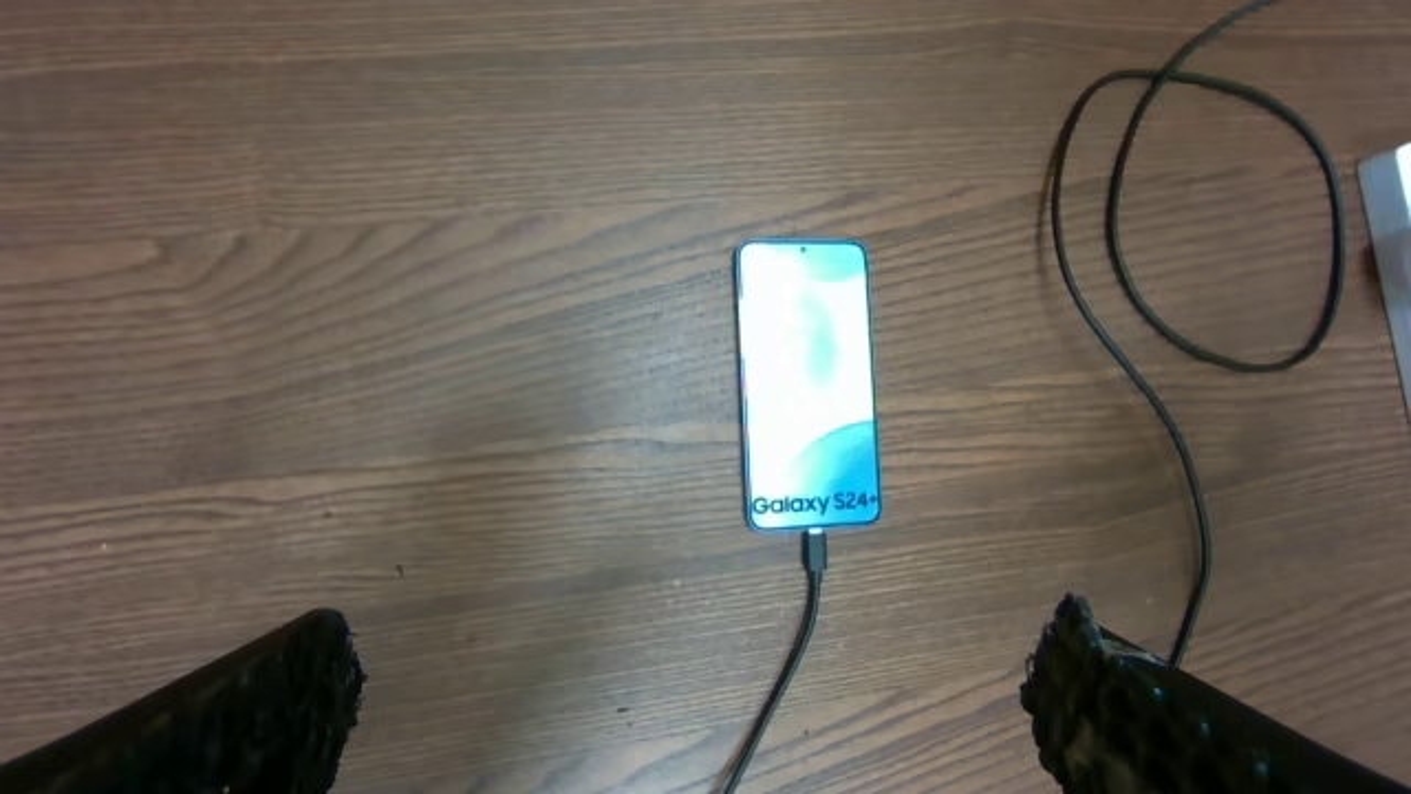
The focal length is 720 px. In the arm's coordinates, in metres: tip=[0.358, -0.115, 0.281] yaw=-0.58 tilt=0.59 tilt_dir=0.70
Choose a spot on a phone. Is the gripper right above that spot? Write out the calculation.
Phone: at (801, 276)
Where the gripper would land: (601, 515)
Offset right in the image ≈ 0.107 m
Offset up in the image ≈ 0.132 m
Image right, in the arm's axes = (cos(yaw), sin(yaw)) = (cos(-0.58), sin(-0.58)) = (0.836, -0.548)
Image up, in the arm's axes = (-sin(yaw), cos(yaw)) = (0.548, 0.836)
Move = offset right × image right + offset up × image up = 0.107 × (0.836, -0.548) + 0.132 × (0.548, 0.836) = (0.162, 0.052) m
Goal = tip + move = (0.358, -0.115) + (0.162, 0.052) = (0.520, -0.063) m
Distance to move = √(0.162² + 0.052²) = 0.170 m
Lined up (within 0.02 m)? 0.170 ≥ 0.02, so no
